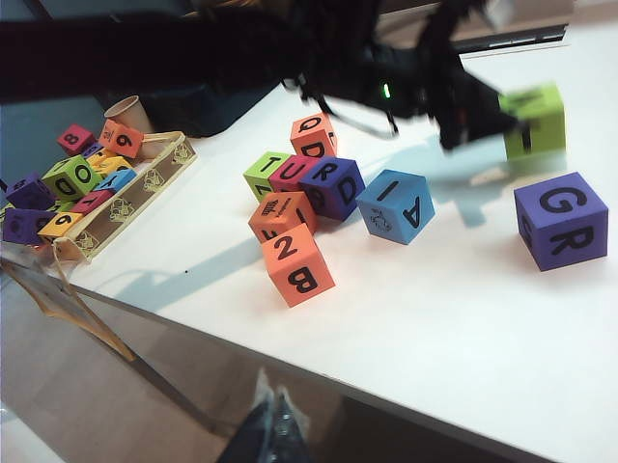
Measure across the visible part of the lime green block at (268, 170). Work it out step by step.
Real span ≈ 6.7 cm
Edge pixels: (250, 188), (288, 153)
Span in pixels = √((288 - 250)² + (188 - 153)²) = 52 px
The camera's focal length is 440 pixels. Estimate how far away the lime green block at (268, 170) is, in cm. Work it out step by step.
Depth = focal length · real span / span in pixels = 440 · 6.7 / 52 = 56.7 cm
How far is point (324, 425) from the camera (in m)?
1.200
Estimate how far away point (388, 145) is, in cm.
58.2
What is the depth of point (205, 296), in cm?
49.4
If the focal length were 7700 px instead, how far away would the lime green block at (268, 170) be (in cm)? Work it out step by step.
Depth = focal length · real span / span in pixels = 7700 · 6.7 / 52 = 992.1 cm
